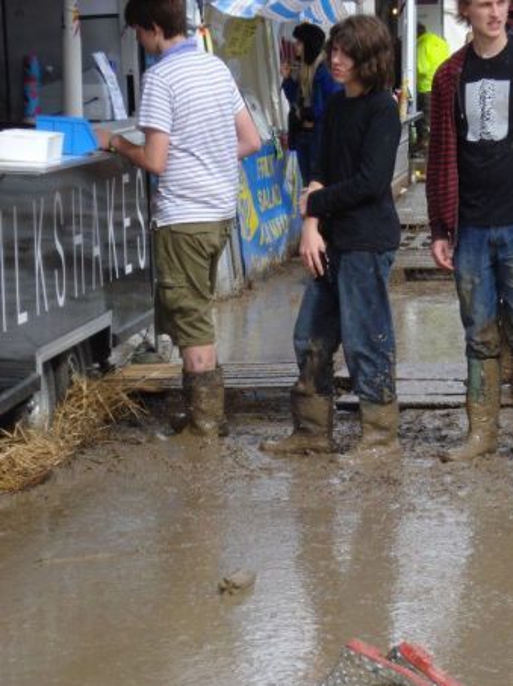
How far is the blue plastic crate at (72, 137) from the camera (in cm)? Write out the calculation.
Edge pixels: (35, 128), (94, 131)
True size ≈ 29.0 cm
Size in pixels = √((94 - 35)² + (131 - 128)²) = 59 px
Focal length ≈ 1520 px
Depth = focal length · true size / size in pixels = 1520 · 29.0 / 59 = 747.1 cm
